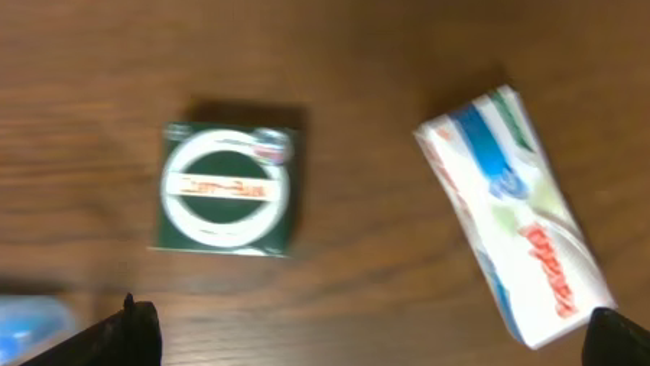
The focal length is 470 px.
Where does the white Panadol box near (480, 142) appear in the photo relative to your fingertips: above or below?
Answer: Above
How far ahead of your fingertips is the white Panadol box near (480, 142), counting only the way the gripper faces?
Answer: Roughly 146 mm
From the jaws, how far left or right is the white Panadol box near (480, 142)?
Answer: 53 mm to the right
